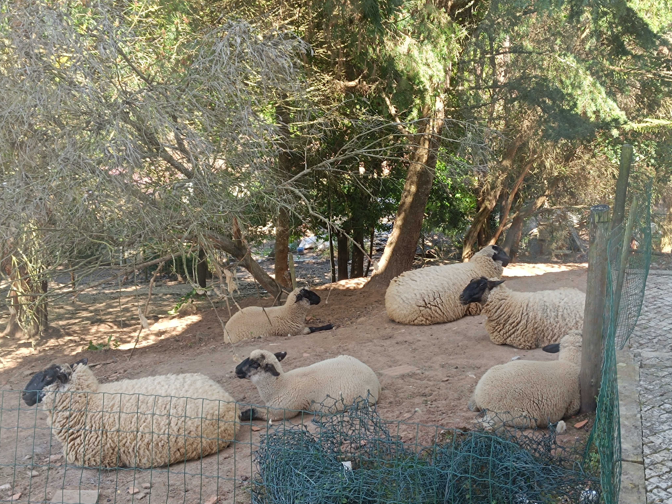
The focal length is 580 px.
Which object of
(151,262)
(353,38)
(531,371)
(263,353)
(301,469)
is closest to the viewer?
(301,469)

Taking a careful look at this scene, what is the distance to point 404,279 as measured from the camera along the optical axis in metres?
9.75

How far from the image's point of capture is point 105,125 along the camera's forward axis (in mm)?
6671

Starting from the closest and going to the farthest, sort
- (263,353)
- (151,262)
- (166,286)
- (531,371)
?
(531,371), (263,353), (151,262), (166,286)

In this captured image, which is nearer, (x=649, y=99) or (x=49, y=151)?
(x=49, y=151)

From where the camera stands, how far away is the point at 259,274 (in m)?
11.7

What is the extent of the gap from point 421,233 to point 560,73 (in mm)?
6156

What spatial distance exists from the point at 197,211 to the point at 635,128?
26.2 ft

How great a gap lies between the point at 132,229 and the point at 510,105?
310 inches

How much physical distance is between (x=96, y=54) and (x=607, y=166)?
33.8ft

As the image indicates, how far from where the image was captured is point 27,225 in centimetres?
752

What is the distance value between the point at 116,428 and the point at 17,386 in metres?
4.16

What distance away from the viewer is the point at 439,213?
15.0 metres

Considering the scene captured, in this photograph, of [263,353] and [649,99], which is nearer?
[263,353]

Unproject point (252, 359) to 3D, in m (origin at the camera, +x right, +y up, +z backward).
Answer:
(-0.88, -1.13, -6.12)

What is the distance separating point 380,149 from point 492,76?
4253 mm

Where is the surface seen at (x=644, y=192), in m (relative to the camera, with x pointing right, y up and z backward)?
(5.72, 1.09, -10.80)

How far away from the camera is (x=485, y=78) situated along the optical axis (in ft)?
40.0

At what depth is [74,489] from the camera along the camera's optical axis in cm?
501

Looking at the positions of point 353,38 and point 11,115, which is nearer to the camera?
point 11,115

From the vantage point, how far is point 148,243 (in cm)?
750

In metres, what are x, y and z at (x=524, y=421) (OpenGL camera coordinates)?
(1.59, -1.43, -4.91)

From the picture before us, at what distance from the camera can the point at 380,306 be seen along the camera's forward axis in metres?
11.0
